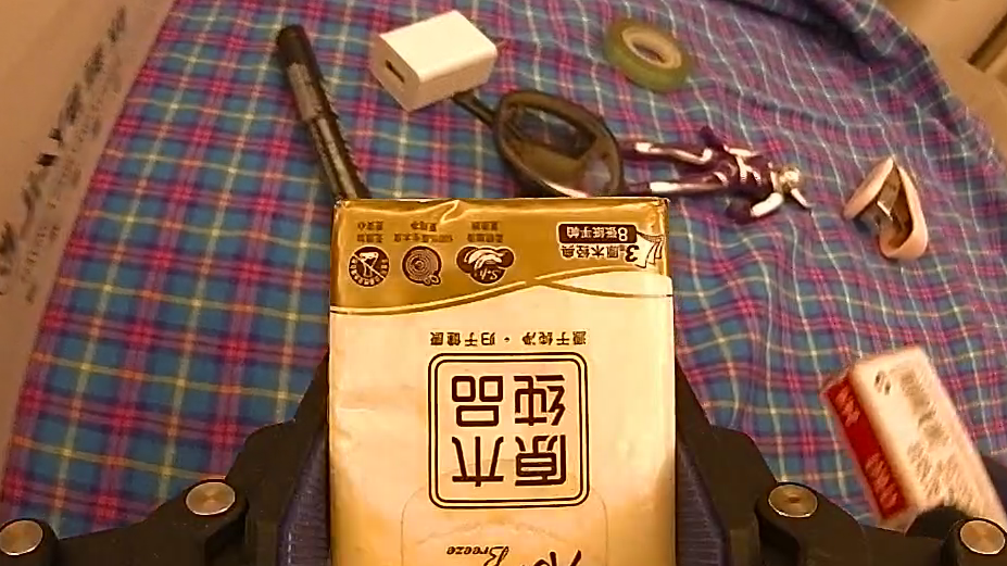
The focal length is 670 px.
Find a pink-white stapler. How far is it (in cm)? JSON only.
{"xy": [891, 208], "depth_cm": 31.5}
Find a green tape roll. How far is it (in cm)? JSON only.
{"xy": [652, 50], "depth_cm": 34.6}
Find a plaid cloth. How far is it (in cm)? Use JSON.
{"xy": [244, 347], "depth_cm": 18.9}
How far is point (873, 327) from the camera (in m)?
0.274
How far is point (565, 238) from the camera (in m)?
0.093
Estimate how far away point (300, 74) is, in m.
0.247
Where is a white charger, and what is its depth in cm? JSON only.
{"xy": [435, 61], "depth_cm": 26.3}
